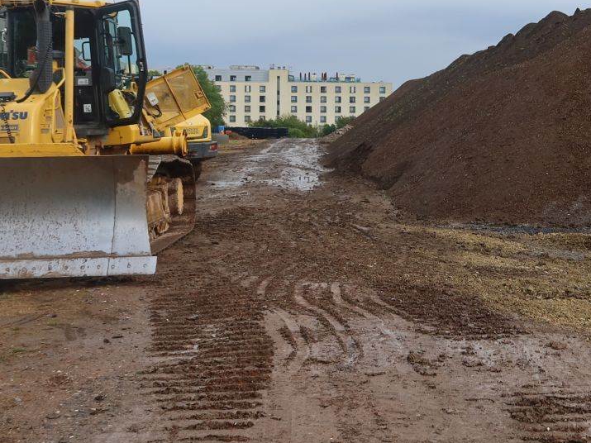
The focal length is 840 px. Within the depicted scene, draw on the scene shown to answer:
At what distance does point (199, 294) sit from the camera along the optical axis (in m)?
8.38

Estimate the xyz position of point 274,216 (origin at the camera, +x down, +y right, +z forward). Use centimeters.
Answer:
(-10, -30, 1472)

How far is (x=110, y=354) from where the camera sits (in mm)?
6414

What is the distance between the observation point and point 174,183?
461 inches

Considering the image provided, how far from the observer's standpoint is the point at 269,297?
8.34 meters

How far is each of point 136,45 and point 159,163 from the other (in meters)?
1.47

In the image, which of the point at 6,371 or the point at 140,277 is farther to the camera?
the point at 140,277

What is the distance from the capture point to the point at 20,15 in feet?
32.8

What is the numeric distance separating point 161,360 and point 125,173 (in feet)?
8.82

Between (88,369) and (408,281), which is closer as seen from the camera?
(88,369)

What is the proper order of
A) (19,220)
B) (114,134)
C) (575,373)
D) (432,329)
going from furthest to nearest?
1. (114,134)
2. (19,220)
3. (432,329)
4. (575,373)

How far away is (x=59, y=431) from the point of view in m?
4.93

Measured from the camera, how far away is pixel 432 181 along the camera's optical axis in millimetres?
18883

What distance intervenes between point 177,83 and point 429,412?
29.7ft

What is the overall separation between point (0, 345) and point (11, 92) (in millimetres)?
3601

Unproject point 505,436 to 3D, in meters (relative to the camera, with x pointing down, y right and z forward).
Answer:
(1.19, 1.17, 4.68)

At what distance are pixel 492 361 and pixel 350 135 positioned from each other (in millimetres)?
33288

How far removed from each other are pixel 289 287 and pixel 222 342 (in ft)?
7.24

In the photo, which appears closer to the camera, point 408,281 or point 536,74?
point 408,281

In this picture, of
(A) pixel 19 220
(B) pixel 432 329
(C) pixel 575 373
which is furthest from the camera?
(A) pixel 19 220

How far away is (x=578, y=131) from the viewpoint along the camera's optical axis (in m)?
18.5

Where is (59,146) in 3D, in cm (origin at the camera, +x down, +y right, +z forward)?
(-78, -230, 912)

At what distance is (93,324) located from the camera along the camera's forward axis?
7269 mm
